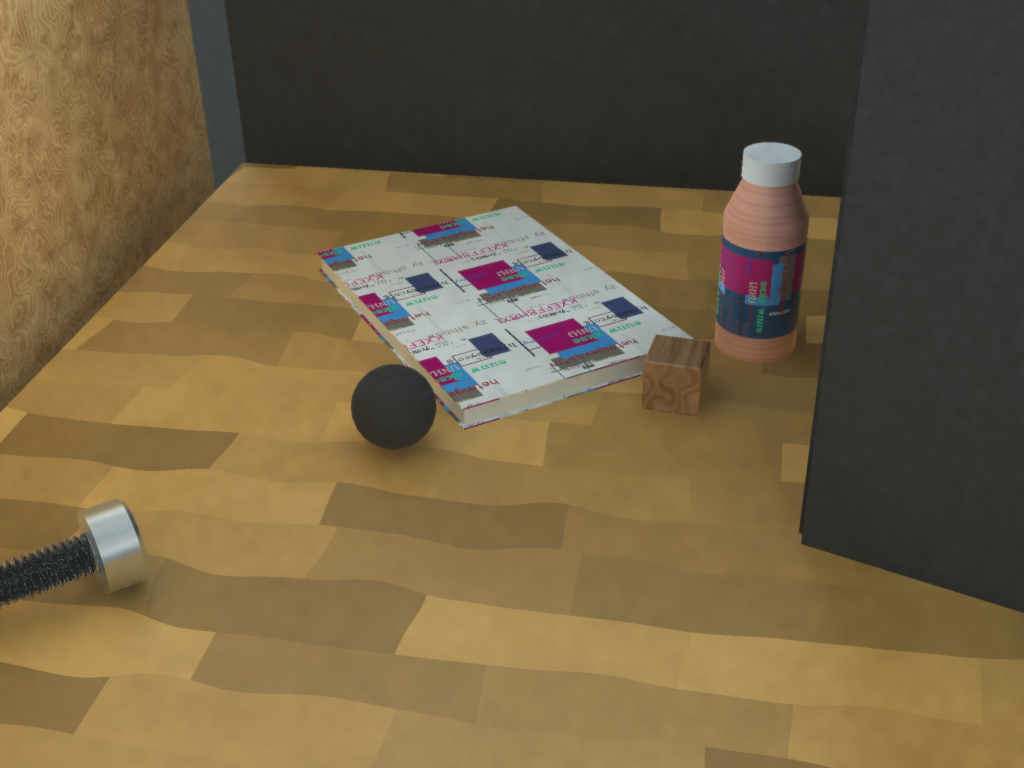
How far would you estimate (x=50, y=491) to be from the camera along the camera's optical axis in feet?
2.041

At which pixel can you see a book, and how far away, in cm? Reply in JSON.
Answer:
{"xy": [496, 313], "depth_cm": 73.9}

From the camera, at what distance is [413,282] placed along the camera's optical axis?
0.775m

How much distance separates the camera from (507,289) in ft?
2.509

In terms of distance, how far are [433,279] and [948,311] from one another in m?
0.361

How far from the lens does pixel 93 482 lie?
62.8 centimetres

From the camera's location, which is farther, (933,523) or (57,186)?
(57,186)

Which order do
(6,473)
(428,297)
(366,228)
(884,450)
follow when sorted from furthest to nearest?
(366,228), (428,297), (6,473), (884,450)

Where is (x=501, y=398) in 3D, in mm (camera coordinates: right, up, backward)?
(-5, -8, -663)

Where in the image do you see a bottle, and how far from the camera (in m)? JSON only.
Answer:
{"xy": [762, 257], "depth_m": 0.679}

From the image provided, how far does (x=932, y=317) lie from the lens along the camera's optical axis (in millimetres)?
494

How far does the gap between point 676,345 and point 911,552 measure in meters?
0.175

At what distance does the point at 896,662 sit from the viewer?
1.682 ft

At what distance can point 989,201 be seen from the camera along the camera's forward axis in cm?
46.1

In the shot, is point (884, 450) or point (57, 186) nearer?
point (884, 450)

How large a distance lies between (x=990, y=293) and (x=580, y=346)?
0.880 feet

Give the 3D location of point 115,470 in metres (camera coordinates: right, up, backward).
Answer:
(-0.197, -0.043, -0.636)

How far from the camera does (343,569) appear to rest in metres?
0.568

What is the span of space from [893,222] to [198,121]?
2.076 ft
